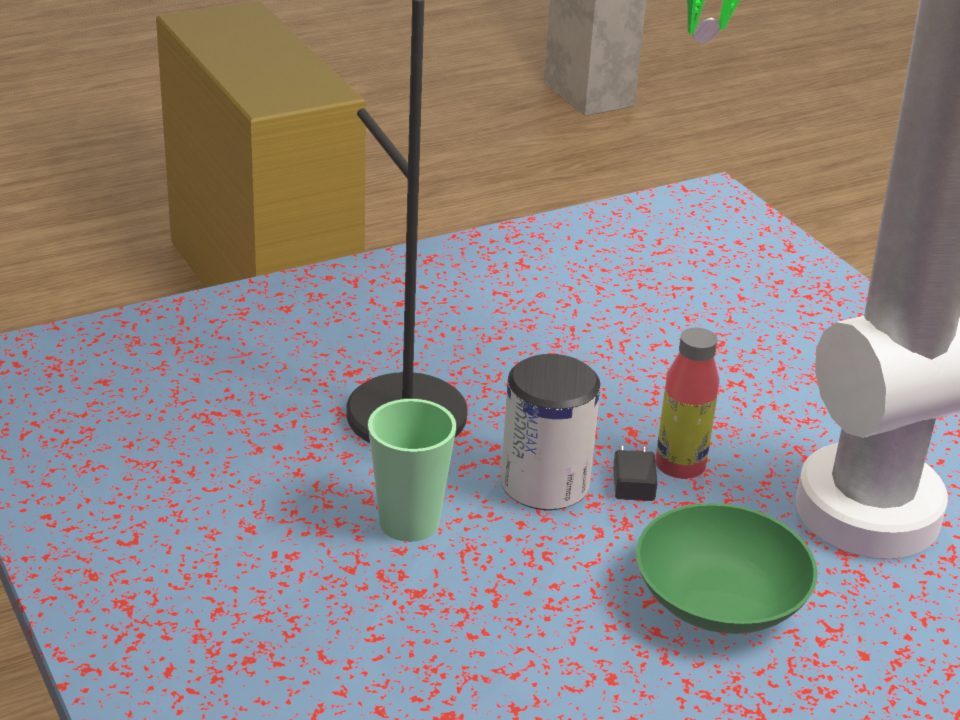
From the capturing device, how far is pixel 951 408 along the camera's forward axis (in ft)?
4.10

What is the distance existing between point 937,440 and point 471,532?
0.44 meters

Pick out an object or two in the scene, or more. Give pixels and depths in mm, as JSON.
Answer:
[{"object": "coin", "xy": [706, 30], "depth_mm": 1426}, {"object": "cup", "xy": [410, 470], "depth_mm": 1241}]

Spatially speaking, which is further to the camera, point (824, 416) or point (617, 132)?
point (617, 132)

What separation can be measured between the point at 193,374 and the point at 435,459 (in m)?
0.32

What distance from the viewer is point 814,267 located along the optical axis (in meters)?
1.68

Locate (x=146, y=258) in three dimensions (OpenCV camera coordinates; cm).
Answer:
(-59.8, -18.2, 292.5)

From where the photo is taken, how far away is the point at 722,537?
4.225 feet

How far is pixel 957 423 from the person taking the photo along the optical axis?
57.50 inches

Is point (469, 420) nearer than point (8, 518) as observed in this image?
No

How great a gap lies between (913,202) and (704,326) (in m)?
0.43

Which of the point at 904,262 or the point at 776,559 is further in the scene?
the point at 776,559

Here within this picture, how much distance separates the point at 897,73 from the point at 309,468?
274.7cm

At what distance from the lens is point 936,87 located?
111.4 cm

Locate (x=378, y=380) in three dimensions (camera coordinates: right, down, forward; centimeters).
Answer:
(-9.0, 1.8, 144.9)

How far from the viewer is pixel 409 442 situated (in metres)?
1.30

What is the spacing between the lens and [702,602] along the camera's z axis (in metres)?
1.24

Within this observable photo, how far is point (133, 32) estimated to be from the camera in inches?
147.57
